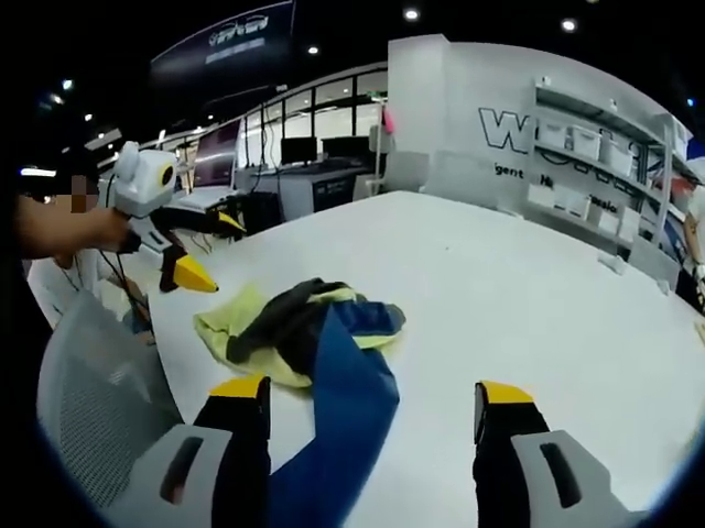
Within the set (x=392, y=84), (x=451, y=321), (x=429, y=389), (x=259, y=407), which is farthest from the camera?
(x=392, y=84)

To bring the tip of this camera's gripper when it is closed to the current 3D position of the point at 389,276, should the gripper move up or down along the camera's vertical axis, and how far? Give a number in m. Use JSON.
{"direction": "up", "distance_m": 0.053}

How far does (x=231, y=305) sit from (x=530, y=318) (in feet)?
1.625

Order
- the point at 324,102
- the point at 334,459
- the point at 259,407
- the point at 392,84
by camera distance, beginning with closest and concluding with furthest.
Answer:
the point at 259,407 → the point at 334,459 → the point at 392,84 → the point at 324,102

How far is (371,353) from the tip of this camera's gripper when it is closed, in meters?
0.127

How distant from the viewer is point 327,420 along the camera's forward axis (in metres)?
0.185

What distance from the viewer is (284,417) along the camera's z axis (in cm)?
19.4

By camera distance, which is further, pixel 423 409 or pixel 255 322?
pixel 255 322

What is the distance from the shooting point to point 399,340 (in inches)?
11.42

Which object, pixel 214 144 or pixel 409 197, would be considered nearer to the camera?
pixel 214 144

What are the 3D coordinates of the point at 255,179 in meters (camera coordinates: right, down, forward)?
(-1.430, -1.233, 2.576)

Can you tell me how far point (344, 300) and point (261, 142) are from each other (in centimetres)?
610.9

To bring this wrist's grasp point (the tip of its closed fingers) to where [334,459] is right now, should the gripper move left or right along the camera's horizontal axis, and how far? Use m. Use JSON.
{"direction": "left", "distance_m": 0.039}

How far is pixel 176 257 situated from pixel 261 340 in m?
0.121

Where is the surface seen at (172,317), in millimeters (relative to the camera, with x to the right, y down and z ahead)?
(-349, 76, 307)

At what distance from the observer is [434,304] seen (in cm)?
35.4

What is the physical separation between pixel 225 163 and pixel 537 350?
86.9 cm

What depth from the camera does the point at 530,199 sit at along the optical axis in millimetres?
1574

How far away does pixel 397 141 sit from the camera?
7.722 feet

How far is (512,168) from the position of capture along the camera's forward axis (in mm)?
1973

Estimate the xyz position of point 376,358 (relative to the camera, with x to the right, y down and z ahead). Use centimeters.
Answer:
(1.1, 9.1, 24.5)

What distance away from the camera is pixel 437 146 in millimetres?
2158

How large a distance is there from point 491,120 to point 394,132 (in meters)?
1.145

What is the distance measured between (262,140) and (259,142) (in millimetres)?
242

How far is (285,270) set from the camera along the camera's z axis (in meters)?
0.447

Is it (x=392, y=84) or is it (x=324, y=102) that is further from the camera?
(x=324, y=102)

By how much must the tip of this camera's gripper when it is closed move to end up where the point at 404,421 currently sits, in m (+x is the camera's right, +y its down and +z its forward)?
(0.027, 0.088, 0.066)
